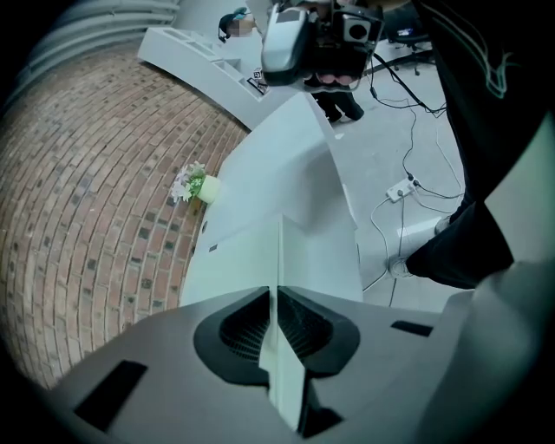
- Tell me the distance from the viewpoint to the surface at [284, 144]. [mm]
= 319
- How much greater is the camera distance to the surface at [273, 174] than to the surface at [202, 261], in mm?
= 67
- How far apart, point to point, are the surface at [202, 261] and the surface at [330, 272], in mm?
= 228
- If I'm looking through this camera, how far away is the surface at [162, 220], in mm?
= 475
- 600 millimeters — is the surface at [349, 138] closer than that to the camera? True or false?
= False.
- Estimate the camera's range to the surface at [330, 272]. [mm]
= 138
